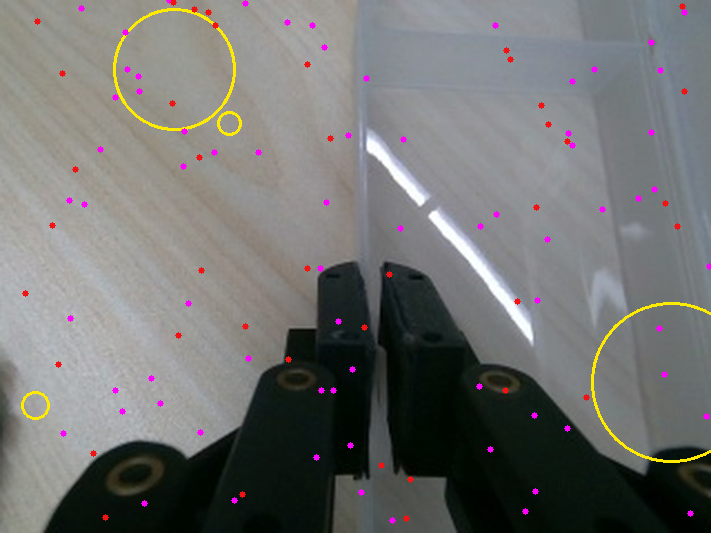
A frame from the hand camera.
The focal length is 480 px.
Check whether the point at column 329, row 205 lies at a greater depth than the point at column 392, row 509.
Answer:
Yes.
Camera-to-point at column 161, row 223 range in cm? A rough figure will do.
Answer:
12 centimetres.
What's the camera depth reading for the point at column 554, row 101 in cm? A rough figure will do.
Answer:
14 centimetres.
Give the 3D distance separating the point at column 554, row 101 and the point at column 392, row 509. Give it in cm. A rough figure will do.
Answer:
12 centimetres.
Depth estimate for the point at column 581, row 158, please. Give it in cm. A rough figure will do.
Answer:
14 centimetres.
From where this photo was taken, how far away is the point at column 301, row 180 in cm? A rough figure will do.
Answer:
12 centimetres.
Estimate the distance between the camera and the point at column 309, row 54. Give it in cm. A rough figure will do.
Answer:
14 centimetres.
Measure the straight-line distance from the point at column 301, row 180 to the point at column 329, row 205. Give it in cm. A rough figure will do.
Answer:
1 centimetre.
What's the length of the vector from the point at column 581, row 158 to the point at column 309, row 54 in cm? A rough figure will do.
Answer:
8 centimetres.
